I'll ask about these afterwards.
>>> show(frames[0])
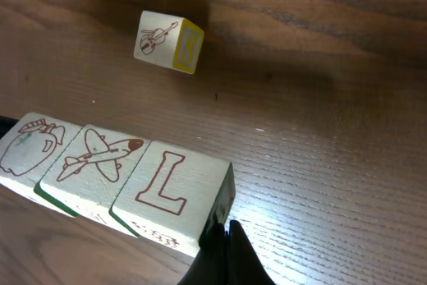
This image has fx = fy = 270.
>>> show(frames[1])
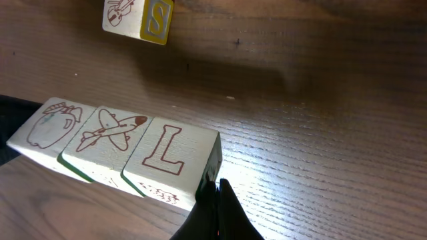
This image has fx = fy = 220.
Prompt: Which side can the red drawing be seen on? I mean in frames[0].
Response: Left

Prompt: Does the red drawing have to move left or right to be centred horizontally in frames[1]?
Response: Right

